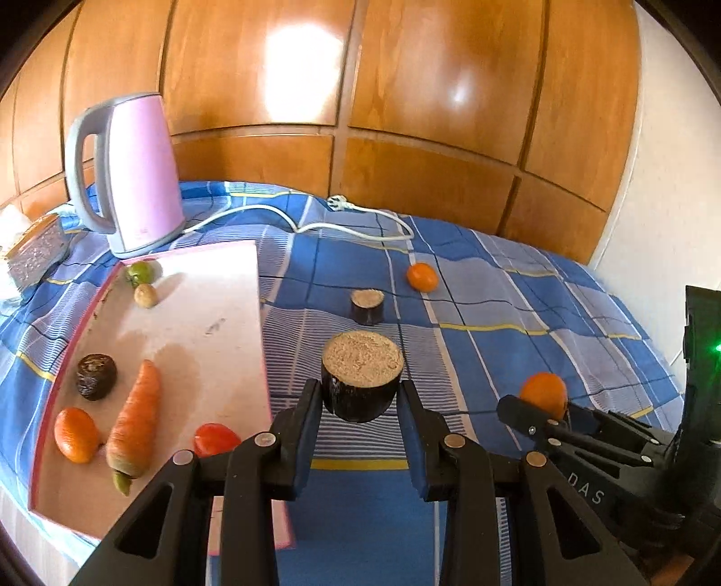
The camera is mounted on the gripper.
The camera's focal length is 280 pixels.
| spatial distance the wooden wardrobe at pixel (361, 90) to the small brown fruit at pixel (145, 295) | 46.7 cm |
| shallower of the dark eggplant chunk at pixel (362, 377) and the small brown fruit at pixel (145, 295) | the dark eggplant chunk |
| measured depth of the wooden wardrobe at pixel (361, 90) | 37.7 cm |
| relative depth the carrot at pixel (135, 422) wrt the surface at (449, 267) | -26.6 cm |
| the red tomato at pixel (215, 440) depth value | 13.0 cm |
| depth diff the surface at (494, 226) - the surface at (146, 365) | 39.6 cm |
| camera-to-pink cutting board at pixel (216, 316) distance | 23.7 cm |
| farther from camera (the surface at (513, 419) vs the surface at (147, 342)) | the surface at (147, 342) |
